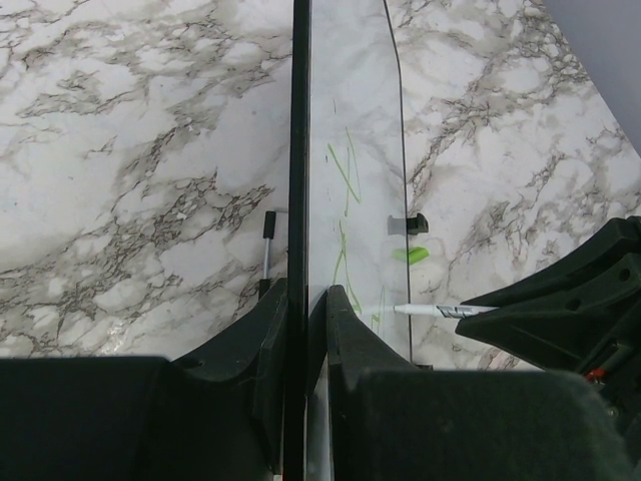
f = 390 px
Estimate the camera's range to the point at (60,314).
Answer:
306 mm
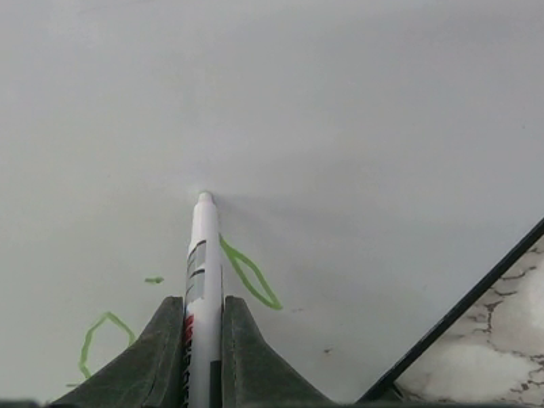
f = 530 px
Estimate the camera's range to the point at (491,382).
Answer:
230 mm
